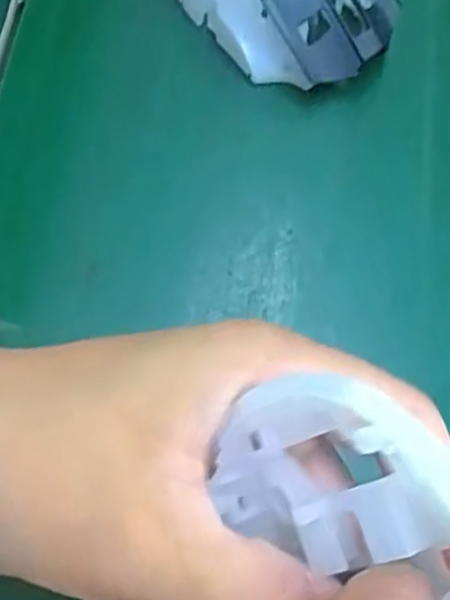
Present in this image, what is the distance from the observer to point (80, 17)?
34.7cm

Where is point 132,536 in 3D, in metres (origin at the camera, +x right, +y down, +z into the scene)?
(-0.017, 0.043, 0.132)

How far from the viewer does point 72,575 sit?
0.452 feet

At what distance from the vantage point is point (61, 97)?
32.8 centimetres

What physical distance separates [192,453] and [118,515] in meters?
0.019

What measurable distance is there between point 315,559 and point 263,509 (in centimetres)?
1.7

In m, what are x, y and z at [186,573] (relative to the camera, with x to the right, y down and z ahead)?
(-0.007, 0.050, 0.134)

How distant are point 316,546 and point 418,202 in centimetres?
18.7

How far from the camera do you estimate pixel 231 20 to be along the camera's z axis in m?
0.317

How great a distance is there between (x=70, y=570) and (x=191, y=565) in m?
0.023

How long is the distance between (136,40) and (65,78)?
3.6 centimetres

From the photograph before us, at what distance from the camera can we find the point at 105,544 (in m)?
0.132

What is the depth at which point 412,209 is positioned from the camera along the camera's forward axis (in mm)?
303

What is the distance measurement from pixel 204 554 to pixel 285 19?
9.34 inches

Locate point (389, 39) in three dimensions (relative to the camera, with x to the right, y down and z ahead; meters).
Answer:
(0.067, -0.106, 0.318)

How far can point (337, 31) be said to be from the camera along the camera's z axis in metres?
0.310

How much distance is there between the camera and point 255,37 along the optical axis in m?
0.315

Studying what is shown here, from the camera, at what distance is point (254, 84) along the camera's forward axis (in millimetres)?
323
